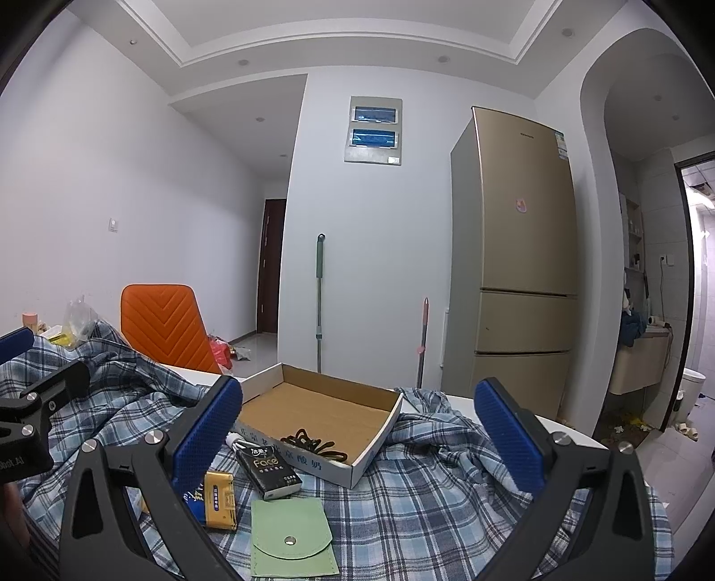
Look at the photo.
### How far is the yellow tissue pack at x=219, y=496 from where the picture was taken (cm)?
Somewhere near 17.3 cm.

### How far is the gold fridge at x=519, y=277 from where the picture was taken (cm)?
Somewhere near 95.8 cm.

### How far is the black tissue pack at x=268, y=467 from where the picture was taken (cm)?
Somewhere near 23.5 cm.

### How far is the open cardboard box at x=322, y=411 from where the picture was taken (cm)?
Somewhere near 41.2 cm.

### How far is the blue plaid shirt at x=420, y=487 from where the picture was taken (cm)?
Somewhere near 25.3 cm.

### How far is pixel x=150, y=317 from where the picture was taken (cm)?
Somewhere near 80.5 cm.

